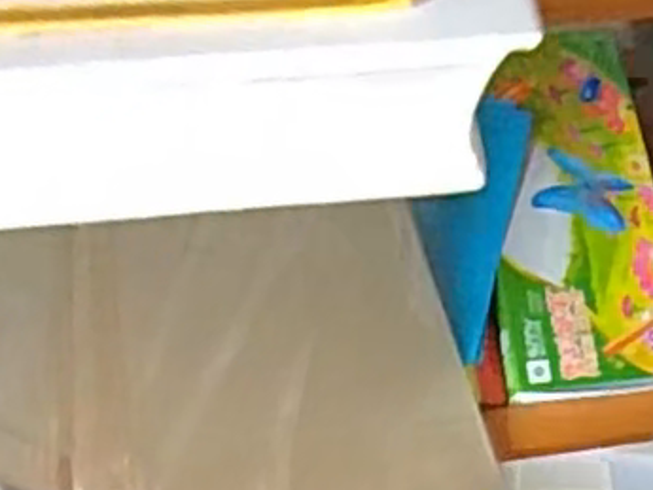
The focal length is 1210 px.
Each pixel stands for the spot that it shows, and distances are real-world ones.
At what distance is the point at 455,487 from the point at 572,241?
0.474ft

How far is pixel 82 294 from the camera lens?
0.461 metres

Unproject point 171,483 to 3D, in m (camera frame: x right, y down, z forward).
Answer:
(-0.058, 0.090, 0.464)

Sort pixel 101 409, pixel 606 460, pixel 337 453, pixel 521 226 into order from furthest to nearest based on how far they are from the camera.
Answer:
pixel 606 460, pixel 521 226, pixel 337 453, pixel 101 409

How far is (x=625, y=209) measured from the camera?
601mm

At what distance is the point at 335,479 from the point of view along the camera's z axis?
0.505 m

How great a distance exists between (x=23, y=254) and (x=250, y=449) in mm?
118

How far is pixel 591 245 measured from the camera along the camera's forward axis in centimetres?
59.2

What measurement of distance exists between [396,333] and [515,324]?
0.213 feet

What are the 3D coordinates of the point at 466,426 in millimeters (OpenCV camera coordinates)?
(62, 81, 535)

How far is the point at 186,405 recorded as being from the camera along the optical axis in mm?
478

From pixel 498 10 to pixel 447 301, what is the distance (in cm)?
36.1

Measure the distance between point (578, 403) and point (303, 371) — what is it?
0.136m

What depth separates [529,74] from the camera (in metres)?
0.645

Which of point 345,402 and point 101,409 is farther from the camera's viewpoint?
point 345,402

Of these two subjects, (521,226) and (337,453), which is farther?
(521,226)

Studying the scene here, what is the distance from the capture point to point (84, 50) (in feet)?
0.719

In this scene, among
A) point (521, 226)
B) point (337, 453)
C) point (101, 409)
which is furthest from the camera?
point (521, 226)

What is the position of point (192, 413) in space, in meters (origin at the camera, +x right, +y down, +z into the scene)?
(-0.052, 0.066, 0.478)

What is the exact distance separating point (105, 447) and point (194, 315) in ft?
0.222

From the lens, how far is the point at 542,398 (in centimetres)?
55.7

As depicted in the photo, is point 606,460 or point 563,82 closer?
point 563,82

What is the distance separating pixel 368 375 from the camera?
20.74 inches
